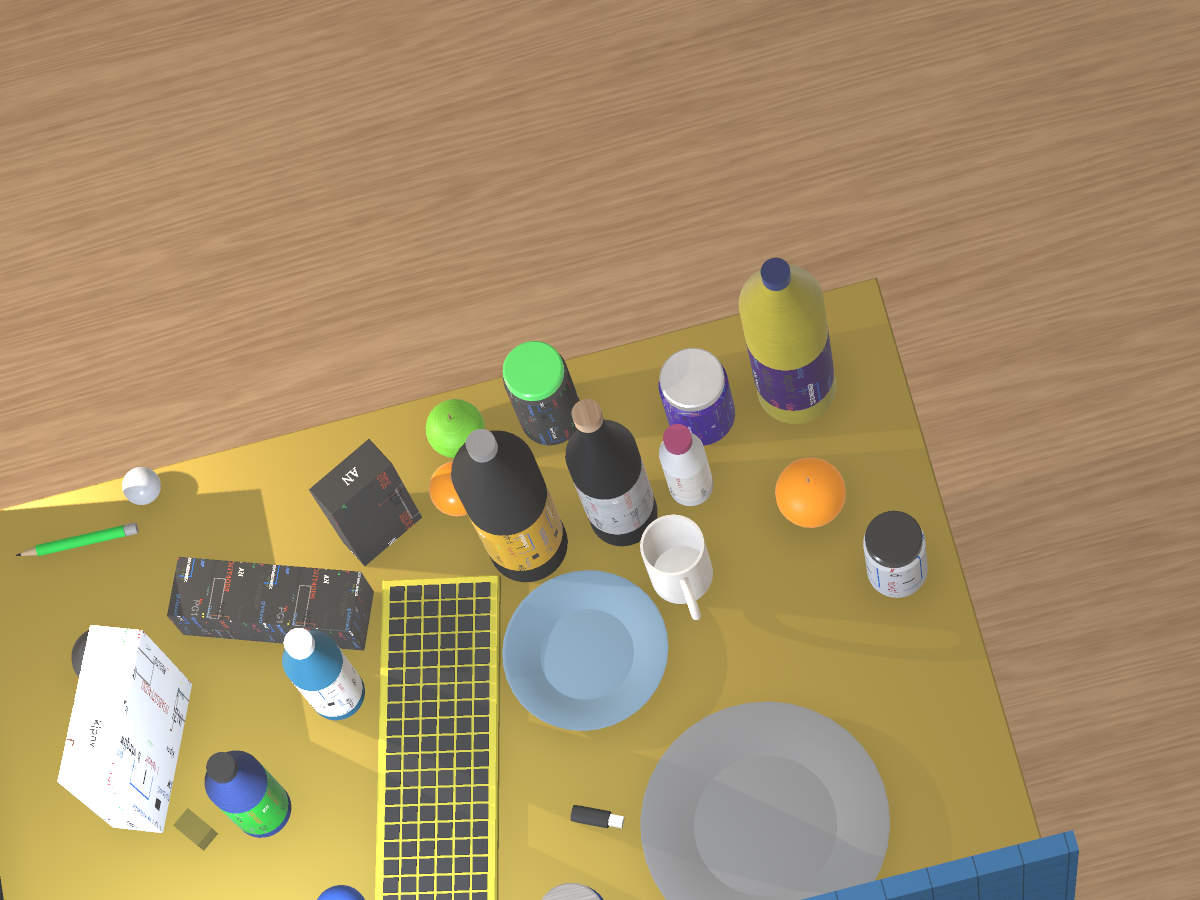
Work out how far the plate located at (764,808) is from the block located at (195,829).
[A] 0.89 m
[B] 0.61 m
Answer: B
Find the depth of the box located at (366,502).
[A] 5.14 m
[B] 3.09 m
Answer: B
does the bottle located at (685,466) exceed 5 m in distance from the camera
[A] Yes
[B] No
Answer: B
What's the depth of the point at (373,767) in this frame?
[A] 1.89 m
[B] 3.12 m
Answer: B
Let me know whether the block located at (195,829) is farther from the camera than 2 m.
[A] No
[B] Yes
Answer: B
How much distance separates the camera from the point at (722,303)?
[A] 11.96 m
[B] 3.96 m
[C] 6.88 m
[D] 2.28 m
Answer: B
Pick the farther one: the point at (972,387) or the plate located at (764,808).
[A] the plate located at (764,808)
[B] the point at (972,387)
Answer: B
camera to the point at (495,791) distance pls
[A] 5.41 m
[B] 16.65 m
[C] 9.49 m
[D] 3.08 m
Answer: D
